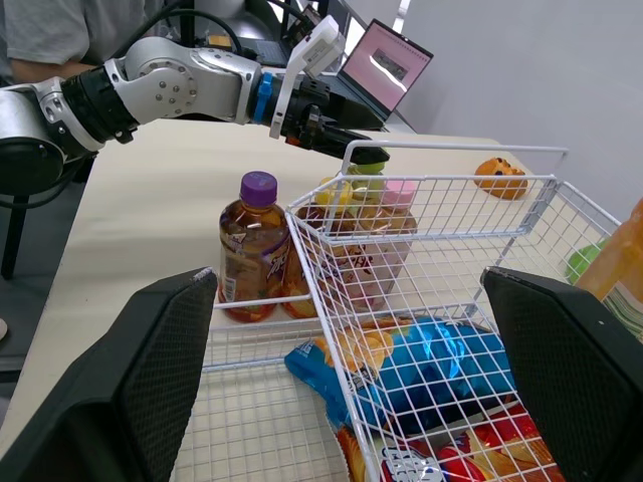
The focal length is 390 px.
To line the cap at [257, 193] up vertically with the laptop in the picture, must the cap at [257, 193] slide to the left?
No.
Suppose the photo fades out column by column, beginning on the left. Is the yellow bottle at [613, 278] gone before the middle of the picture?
No.
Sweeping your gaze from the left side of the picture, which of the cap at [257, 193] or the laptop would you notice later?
The laptop.
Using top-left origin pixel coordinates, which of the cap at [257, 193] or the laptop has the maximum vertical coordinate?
The cap.
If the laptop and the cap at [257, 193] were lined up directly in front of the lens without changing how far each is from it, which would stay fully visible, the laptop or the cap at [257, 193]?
The cap.
